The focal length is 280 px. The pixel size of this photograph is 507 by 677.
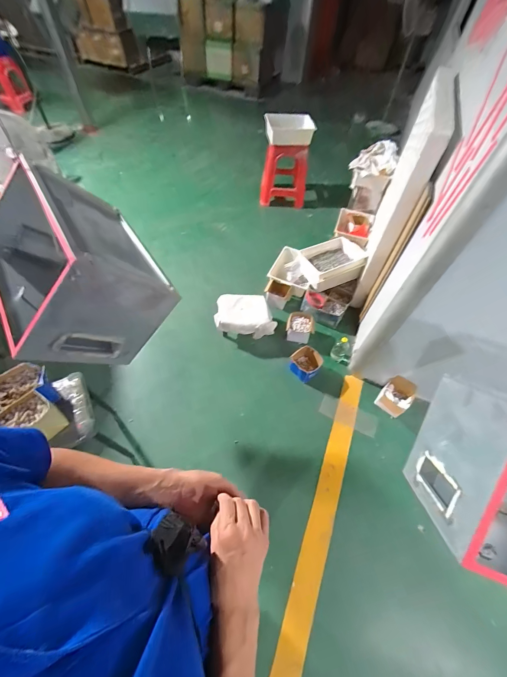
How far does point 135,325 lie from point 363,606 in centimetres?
147.7

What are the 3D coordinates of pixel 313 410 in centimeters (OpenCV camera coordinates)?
(31.8, 38.3, 149.3)

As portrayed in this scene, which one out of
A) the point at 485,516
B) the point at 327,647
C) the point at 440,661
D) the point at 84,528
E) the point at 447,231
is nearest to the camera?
the point at 84,528

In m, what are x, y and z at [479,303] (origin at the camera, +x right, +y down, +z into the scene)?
(0.926, -0.144, 1.143)

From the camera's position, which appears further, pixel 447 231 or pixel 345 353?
pixel 345 353

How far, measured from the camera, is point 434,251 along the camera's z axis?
0.95m

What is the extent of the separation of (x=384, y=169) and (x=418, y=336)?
147.7 centimetres

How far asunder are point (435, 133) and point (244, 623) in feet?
5.12

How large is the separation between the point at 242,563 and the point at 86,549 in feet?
0.64

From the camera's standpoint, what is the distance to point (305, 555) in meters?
1.14

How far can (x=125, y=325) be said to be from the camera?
31.01 inches

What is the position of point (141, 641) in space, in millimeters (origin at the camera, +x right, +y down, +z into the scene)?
(-76, 205, 189)

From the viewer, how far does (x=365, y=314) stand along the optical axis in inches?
65.23

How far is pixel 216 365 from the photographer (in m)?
1.61

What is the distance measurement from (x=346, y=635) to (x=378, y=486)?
58.6 cm

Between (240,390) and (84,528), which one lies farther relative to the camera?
(240,390)

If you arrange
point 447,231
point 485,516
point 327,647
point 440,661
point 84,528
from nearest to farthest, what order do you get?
1. point 84,528
2. point 485,516
3. point 447,231
4. point 440,661
5. point 327,647

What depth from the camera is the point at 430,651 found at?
1053 mm

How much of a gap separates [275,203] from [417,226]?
1.60 meters

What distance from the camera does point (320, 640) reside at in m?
1.16

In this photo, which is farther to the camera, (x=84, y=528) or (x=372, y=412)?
(x=372, y=412)

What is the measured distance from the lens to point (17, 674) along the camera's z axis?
135mm

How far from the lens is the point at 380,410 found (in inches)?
58.17
